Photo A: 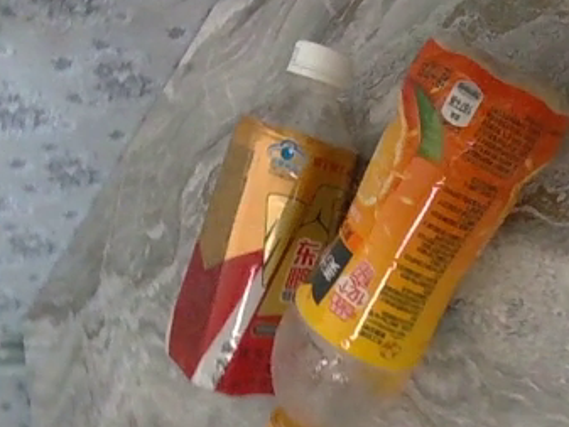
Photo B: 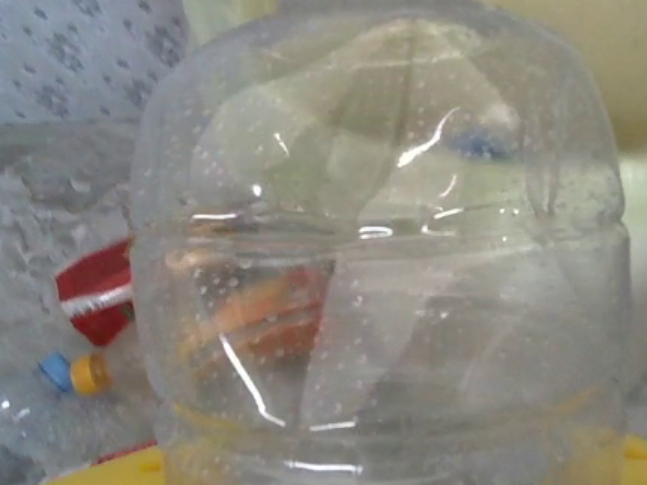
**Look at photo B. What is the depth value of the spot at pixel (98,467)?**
It's roughly 8.1 cm from the lens.

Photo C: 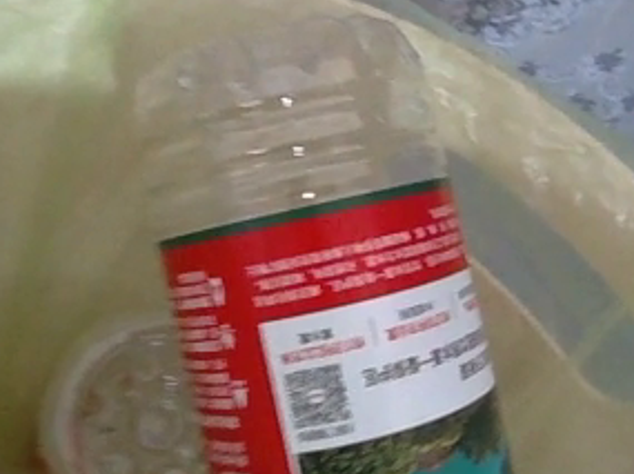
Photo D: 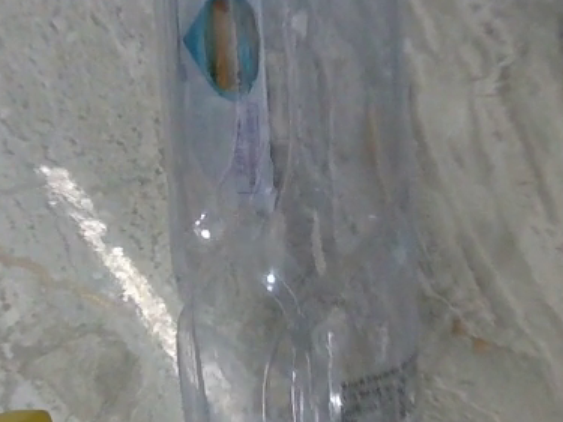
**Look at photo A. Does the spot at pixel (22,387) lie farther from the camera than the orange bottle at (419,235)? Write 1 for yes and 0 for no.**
1

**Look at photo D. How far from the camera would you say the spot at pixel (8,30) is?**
That's 17.2 cm.

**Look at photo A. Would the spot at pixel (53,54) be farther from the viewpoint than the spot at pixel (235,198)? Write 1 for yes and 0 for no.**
1

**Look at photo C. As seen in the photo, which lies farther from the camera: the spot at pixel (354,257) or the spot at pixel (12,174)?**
The more distant is the spot at pixel (12,174).

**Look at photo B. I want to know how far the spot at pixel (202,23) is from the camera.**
Somewhere near 24.0 cm.

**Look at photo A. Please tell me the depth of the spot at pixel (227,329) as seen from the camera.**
It's 32.7 cm away.

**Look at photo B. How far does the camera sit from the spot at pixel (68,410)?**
Approximately 50.1 cm.

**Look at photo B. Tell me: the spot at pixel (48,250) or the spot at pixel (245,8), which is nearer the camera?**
The spot at pixel (245,8) is in front.

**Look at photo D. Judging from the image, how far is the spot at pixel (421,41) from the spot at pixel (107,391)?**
That's roughly 13.6 cm.

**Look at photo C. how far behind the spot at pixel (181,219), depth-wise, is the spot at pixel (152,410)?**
Depth difference is 7.0 cm.

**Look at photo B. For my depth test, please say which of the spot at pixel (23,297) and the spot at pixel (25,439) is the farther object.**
Farther: the spot at pixel (23,297)

